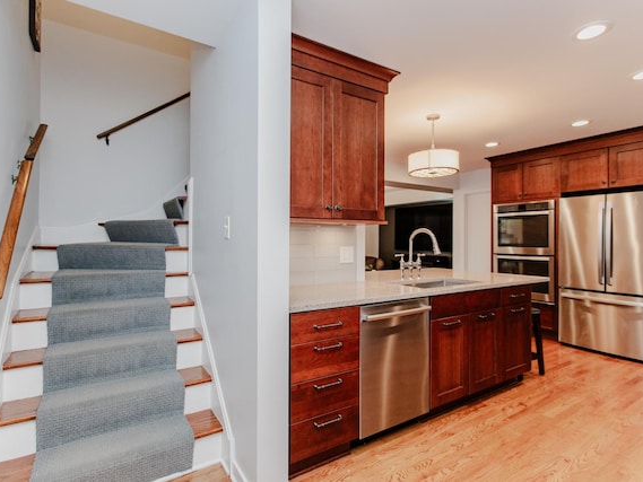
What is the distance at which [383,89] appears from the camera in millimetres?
2550

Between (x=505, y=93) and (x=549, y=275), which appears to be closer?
(x=505, y=93)

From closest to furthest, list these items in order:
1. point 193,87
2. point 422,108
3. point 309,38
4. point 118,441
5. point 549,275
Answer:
point 118,441, point 309,38, point 193,87, point 422,108, point 549,275

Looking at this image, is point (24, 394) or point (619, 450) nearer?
point (24, 394)

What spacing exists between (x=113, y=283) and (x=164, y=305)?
400mm

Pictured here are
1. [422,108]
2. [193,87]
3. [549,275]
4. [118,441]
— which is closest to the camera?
[118,441]

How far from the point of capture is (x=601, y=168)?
4117mm

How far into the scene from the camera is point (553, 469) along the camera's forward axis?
6.44 ft

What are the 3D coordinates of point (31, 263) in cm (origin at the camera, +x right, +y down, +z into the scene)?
(-210, 16, 248)

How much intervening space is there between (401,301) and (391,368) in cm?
40

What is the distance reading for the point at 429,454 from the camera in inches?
81.2

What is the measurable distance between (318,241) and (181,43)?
8.24 feet

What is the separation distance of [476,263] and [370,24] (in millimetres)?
4983

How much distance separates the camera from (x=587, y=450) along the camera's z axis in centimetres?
214

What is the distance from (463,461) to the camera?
2006 millimetres

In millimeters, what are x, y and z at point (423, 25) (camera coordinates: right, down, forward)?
(572, -1220, 2020)

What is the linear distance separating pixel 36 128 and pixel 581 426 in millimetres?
4447

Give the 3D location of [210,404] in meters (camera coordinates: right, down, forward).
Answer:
(-0.66, 0.97, 2.07)

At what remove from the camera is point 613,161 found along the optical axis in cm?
403

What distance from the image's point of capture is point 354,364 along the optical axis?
199 cm

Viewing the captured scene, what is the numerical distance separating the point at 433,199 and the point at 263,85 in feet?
18.4

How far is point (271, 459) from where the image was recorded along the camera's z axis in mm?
1637

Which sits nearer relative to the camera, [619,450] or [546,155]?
[619,450]
